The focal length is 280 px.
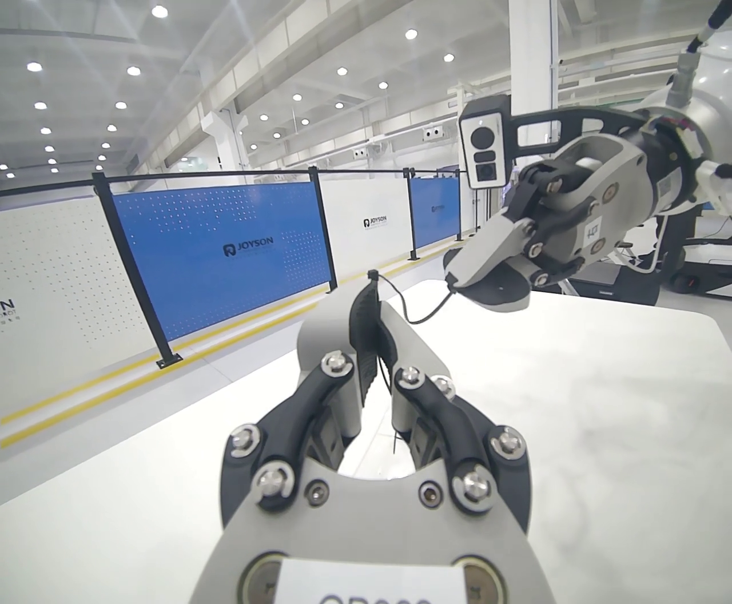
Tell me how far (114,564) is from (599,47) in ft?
21.791

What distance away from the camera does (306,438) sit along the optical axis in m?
0.072

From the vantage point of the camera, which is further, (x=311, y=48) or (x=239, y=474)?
(x=311, y=48)

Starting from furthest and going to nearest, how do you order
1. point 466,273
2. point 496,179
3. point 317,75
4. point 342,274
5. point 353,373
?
point 317,75, point 342,274, point 496,179, point 466,273, point 353,373

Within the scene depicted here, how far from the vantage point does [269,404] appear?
36.5 centimetres

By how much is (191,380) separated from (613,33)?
22.717ft

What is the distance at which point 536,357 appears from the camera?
394mm

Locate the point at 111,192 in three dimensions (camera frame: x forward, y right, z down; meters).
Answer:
(1.377, -1.398, -0.590)

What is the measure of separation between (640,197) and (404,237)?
11.322 feet

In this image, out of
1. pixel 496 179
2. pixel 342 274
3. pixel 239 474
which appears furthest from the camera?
pixel 342 274

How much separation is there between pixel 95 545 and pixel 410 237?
142.33 inches

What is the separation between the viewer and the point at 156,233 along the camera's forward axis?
5.183 ft

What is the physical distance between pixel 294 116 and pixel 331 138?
0.844 meters

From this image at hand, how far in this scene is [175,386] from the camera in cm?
153.9

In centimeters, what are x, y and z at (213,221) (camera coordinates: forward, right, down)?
(180.8, -107.2, -54.7)

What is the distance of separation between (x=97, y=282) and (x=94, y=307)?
0.142m

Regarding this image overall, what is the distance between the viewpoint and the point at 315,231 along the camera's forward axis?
8.087 feet

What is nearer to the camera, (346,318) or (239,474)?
(239,474)

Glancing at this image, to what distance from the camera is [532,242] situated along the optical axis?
0.498 feet

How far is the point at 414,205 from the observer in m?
3.541

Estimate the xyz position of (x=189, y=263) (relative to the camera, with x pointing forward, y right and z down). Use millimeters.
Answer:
(1743, -1189, -253)

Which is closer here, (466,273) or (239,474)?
(239,474)

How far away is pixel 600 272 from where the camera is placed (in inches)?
38.10
